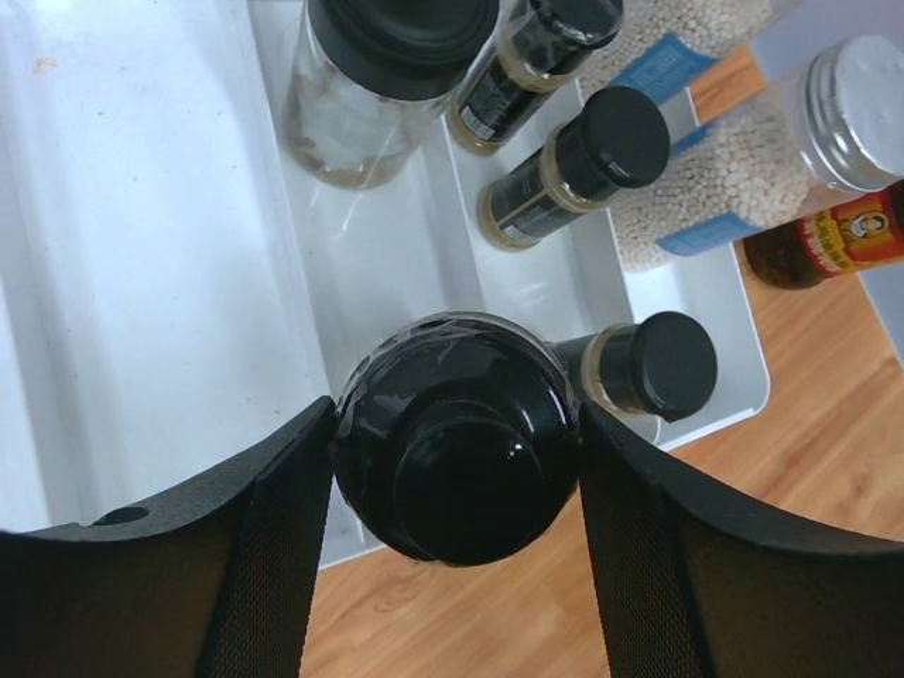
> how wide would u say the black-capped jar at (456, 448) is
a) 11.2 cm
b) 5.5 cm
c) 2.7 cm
b)
